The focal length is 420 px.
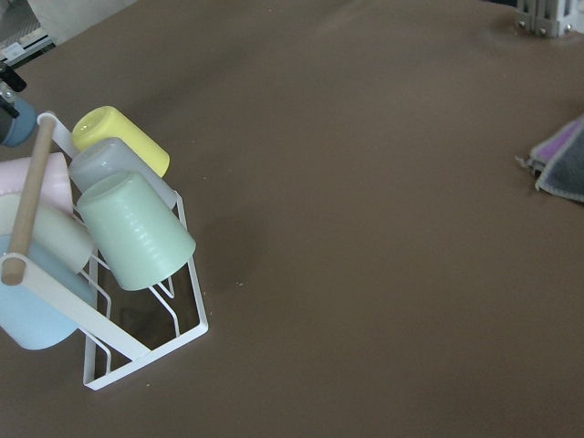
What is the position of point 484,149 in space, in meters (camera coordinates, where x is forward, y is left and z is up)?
(0.436, -0.197, 0.071)

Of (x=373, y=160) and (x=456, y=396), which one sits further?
(x=373, y=160)

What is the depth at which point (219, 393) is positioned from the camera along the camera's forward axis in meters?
0.37

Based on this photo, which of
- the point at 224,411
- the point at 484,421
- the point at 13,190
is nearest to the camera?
the point at 484,421

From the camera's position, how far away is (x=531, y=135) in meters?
0.42

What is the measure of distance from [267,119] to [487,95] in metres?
0.30

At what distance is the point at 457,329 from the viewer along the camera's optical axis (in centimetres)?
32.8

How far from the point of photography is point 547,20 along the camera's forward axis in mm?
494

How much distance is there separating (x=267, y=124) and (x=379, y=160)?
0.20 m

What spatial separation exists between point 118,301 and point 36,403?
0.13 meters

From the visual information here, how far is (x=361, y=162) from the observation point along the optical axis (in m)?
0.49

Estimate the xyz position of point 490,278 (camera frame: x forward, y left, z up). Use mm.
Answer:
(345, -161, -50)

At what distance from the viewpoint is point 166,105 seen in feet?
2.56

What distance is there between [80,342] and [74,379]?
0.141 ft

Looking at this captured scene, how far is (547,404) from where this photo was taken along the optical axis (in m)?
0.28

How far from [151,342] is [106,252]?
0.13 metres

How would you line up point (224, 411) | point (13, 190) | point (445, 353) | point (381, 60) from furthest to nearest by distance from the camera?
point (381, 60) > point (13, 190) > point (224, 411) > point (445, 353)

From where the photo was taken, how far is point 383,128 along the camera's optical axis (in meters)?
0.52

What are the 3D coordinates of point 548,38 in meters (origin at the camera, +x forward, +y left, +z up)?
(0.509, -0.310, 0.217)

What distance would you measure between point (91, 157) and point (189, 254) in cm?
12.5

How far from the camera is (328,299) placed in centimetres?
38.7

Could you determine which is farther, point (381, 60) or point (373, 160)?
point (381, 60)

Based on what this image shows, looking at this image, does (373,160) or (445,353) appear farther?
(373,160)
